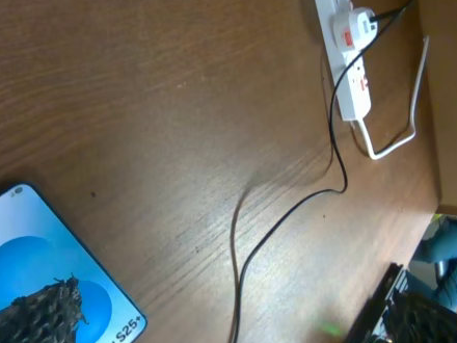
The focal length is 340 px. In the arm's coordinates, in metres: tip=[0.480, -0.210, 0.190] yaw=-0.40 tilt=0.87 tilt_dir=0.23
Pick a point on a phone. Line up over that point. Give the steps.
Phone: pixel (9, 251)
Spot straight below the gripper: (51, 234)
Gap right in the picture ≈ -0.023 m
Gap up in the picture ≈ -0.009 m
Picture right, in the arm's axes = (cos(yaw), sin(yaw)) = (cos(-0.40), sin(-0.40)) = (0.921, -0.389)
Picture up, in the arm's axes = (-sin(yaw), cos(yaw)) = (0.389, 0.921)
Move = gap right × picture right + gap up × picture up = -0.023 × (0.921, -0.389) + (-0.009) × (0.389, 0.921) = (-0.025, 0.001) m
New position = tip + move = (0.480, -0.210) + (-0.025, 0.001) = (0.455, -0.209) m
Distance to move = √((-0.025)² + 0.001²) = 0.025 m
Lined up before moving (within 0.02 m)? 0.025 ≥ 0.02, so no
